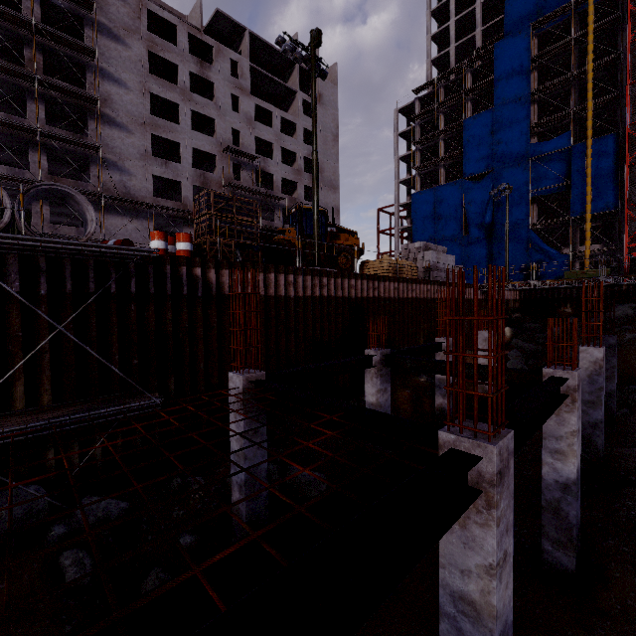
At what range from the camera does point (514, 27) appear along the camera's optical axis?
43.0 metres

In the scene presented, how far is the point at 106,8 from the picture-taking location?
1134 inches

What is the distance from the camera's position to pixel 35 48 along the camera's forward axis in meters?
24.2

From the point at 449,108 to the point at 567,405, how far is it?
54711 millimetres

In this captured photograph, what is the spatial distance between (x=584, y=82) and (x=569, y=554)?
1992 inches

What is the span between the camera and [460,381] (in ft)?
11.6

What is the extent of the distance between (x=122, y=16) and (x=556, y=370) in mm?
43833

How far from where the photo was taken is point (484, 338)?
683 inches

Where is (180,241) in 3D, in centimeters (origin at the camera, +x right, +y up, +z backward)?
(-475, 262, -1098)

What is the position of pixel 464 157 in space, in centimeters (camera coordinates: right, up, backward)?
(2050, 2244, -4447)

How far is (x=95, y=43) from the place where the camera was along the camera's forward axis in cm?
2827

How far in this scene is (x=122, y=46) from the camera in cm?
2969

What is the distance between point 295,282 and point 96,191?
24.0 meters

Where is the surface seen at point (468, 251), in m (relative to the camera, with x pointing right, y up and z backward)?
(21.08, 9.25, -44.53)

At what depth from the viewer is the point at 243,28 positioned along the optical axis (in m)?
38.6

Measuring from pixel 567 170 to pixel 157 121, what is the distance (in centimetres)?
4529

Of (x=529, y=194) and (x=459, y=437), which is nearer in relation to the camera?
(x=459, y=437)

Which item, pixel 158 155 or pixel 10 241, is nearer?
pixel 10 241

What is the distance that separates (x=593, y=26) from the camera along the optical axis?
113ft

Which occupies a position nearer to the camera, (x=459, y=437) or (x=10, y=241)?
(x=459, y=437)

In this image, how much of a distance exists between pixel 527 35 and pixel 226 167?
39894 millimetres

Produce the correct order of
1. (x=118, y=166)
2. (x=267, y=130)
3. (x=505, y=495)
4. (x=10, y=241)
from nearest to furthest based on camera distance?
(x=505, y=495) < (x=10, y=241) < (x=118, y=166) < (x=267, y=130)

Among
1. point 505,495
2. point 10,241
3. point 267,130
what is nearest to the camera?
point 505,495
